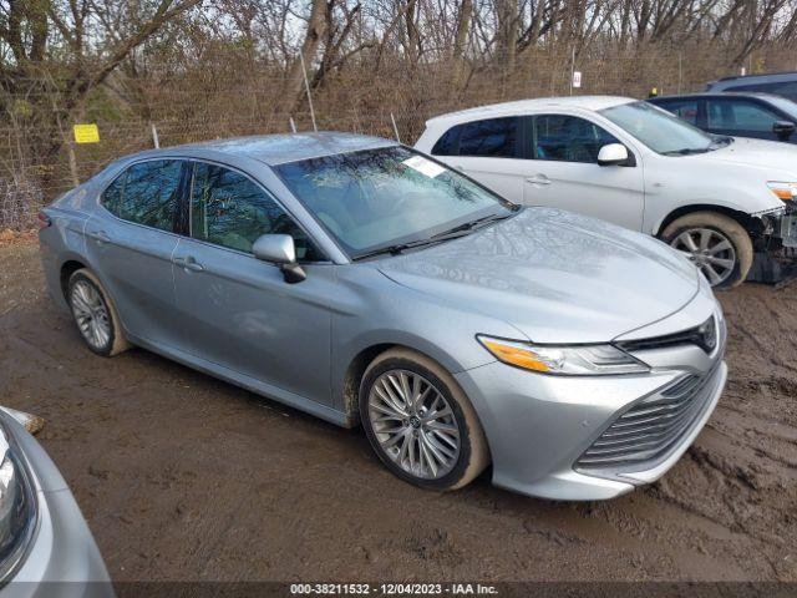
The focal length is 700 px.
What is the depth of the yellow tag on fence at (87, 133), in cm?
979.7
